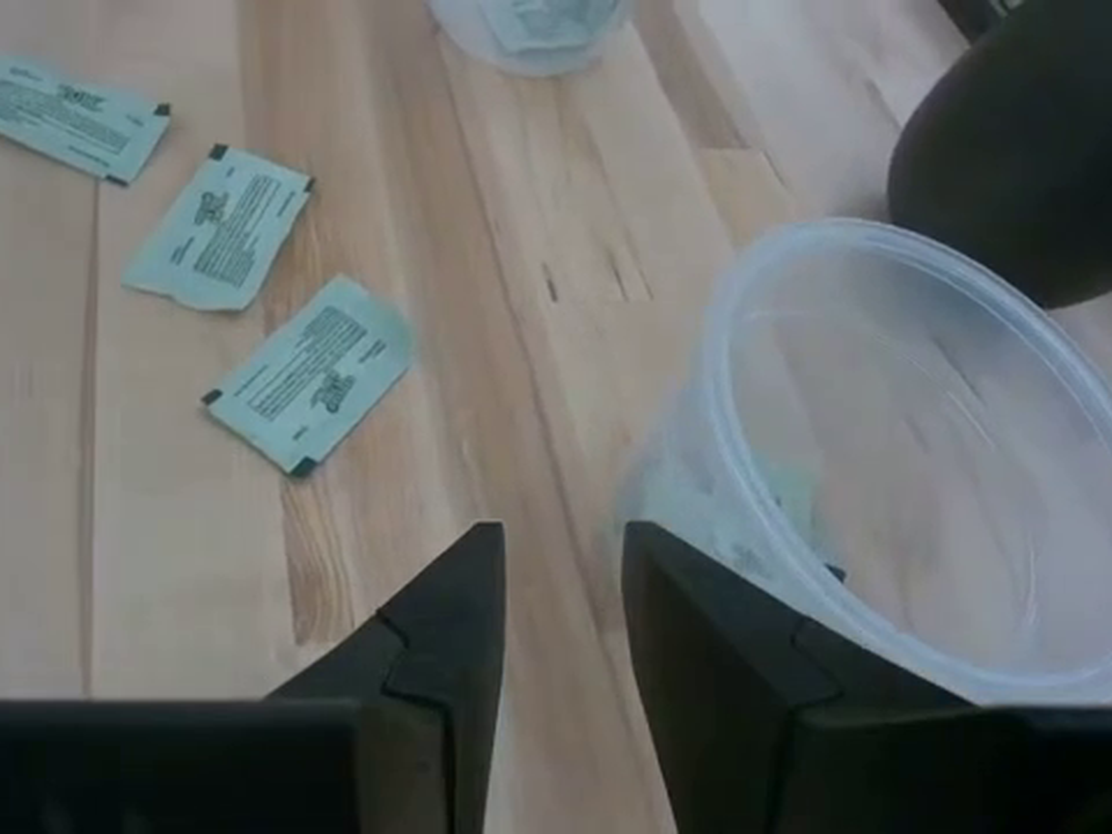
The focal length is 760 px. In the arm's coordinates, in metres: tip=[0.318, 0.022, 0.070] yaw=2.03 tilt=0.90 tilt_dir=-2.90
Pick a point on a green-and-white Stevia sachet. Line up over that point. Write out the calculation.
Green-and-white Stevia sachet: pixel (86, 123)
Spot straight below the gripper: (440, 670)
Gap right in the picture ≈ -0.119 m
Gap up in the picture ≈ 0.157 m
Picture right, in the arm's axes = (cos(yaw), sin(yaw)) = (cos(2.03), sin(2.03)) = (-0.443, 0.896)
Picture up, in the arm's axes = (-sin(yaw), cos(yaw)) = (-0.896, -0.443)
Move = gap right * picture right + gap up * picture up = -0.119 * (-0.443, 0.896) + 0.157 * (-0.896, -0.443) = (-0.088, -0.176) m
Target = tip + move = (0.318, 0.022) + (-0.088, -0.176) = (0.230, -0.154) m
Distance to move = sqrt((-0.088)^2 + (-0.176)^2) = 0.197 m
Lined up before the move (within 0.02 m)? 0.197 >= 0.02, so no
